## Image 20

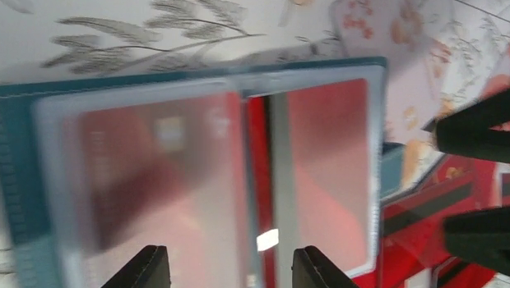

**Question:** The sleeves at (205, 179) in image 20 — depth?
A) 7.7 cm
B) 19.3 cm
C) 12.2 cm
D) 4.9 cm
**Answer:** C)

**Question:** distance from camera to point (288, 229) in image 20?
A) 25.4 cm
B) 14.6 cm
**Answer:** B)

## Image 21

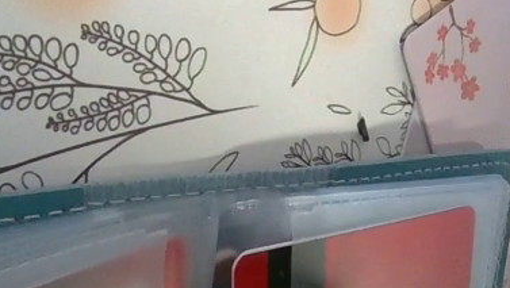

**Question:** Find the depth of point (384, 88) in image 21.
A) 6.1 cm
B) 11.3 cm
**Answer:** B)

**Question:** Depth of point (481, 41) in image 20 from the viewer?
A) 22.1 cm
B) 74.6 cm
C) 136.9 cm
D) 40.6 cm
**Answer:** A)

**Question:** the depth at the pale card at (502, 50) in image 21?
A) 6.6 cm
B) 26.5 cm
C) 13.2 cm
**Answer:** C)

